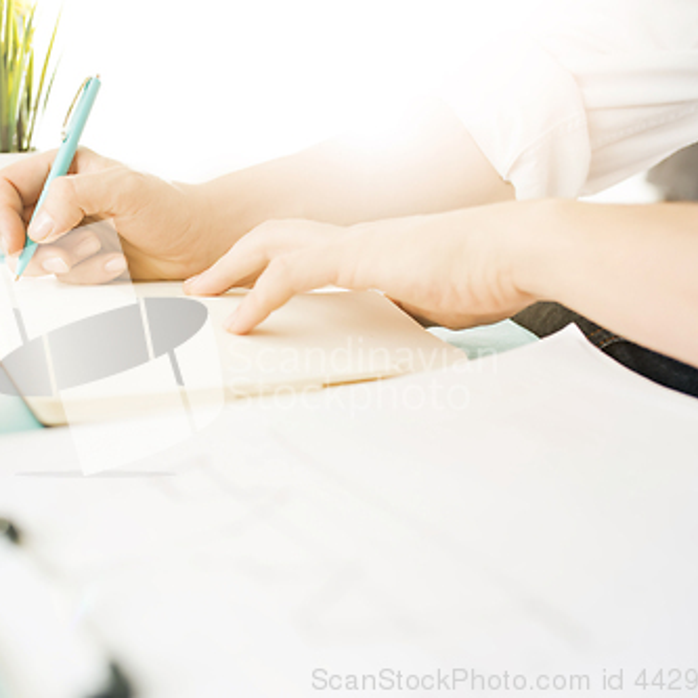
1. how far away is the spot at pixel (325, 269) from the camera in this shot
Approx. 54.3 centimeters
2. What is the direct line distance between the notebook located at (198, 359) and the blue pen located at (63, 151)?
Approx. 21.4 centimeters
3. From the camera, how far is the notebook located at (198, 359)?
Approx. 48.0 centimeters
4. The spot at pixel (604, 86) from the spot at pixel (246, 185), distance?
Approx. 25.5 centimeters
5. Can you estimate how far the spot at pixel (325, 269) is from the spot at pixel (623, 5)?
Approx. 33.9 centimeters
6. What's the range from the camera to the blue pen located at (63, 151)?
Approx. 62.1 centimeters
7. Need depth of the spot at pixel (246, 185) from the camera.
Approx. 69.9 centimeters
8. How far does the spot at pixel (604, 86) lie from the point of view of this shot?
Approx. 65.1 centimeters
